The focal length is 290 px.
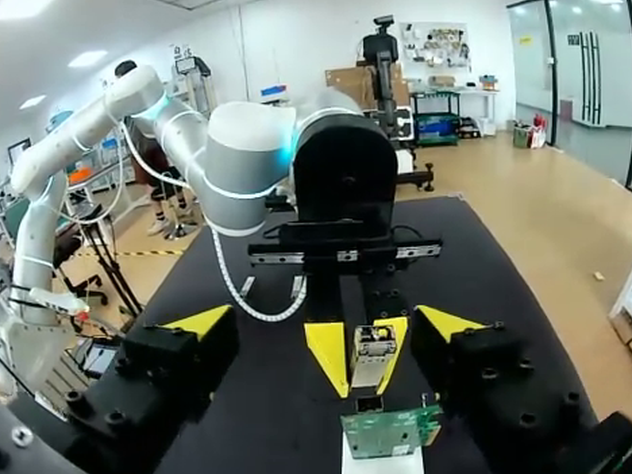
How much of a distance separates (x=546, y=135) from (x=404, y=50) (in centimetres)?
240.0

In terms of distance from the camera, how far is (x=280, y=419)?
0.28m

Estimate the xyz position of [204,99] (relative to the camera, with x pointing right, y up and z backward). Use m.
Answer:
(-1.560, 1.839, -3.365)

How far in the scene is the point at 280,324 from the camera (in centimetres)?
41.4

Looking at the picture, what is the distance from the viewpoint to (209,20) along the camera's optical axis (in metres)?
2.91

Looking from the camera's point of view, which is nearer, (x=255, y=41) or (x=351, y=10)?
(x=351, y=10)

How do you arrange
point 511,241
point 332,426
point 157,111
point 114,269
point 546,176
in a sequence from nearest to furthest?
point 332,426 → point 157,111 → point 114,269 → point 511,241 → point 546,176

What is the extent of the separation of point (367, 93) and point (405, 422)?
3220 mm

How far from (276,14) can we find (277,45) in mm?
456

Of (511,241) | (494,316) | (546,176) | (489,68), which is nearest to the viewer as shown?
(494,316)

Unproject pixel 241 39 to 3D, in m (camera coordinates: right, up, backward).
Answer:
(-1.058, 2.593, -3.052)

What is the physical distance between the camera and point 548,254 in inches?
51.48

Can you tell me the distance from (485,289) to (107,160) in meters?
4.04

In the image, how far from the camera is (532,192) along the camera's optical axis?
6.347 feet

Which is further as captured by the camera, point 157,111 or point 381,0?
point 381,0

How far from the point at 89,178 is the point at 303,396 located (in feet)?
10.66

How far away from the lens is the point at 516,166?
240.8cm

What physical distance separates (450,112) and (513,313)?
3.76 meters

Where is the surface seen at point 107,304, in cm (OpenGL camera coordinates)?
(-158.6, -55.2, -170.2)

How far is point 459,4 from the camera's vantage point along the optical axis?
8.395ft

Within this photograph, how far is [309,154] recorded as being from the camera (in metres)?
0.18

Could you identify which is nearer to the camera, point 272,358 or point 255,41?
point 272,358

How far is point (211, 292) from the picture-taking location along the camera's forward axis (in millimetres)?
499
